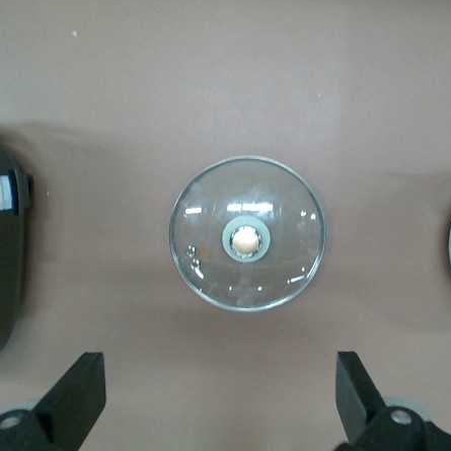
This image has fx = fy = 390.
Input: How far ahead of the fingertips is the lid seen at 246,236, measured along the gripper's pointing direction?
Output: about 393 mm
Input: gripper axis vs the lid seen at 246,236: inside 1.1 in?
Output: yes
